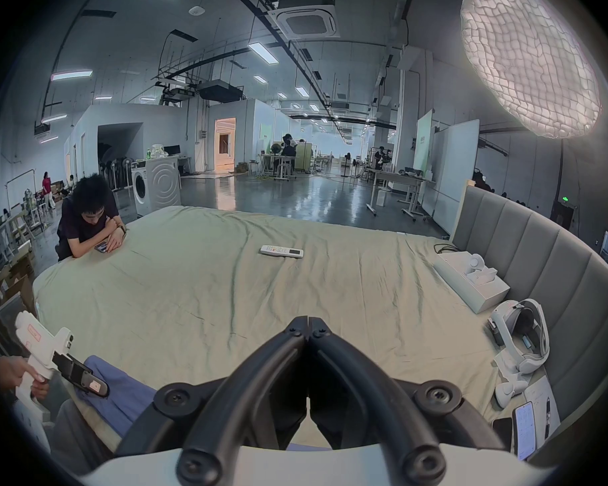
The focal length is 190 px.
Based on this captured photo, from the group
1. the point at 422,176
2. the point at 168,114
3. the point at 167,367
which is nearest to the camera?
the point at 167,367

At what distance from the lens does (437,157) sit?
288.9 cm

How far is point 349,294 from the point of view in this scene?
51.7 centimetres

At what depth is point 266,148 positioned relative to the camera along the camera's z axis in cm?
670.7

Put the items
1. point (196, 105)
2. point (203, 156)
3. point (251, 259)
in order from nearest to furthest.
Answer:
point (251, 259), point (196, 105), point (203, 156)

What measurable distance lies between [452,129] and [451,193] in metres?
1.181

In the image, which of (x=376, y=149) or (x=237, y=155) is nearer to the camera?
(x=376, y=149)

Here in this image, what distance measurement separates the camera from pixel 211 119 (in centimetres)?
601.6

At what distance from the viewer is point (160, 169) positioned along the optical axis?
2031mm

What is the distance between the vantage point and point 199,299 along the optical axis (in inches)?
17.30

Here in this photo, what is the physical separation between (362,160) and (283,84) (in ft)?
14.104

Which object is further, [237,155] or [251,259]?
[237,155]

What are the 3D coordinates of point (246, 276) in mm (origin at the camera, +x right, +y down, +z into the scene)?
(-173, 102, 551)

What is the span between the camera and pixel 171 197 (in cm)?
234.8

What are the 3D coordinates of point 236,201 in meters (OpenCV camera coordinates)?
(-1.244, -0.750, 3.291)

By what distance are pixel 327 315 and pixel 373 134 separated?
7153 mm

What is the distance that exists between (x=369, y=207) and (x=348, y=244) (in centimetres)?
266.7

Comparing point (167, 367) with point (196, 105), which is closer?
point (167, 367)

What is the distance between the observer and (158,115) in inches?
173.80

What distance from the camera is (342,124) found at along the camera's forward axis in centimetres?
590.2

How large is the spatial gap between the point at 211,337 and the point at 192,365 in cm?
7.8

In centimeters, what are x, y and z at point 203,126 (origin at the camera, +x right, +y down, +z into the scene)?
(-403.0, -460.7, 594.4)

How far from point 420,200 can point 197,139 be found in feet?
25.595
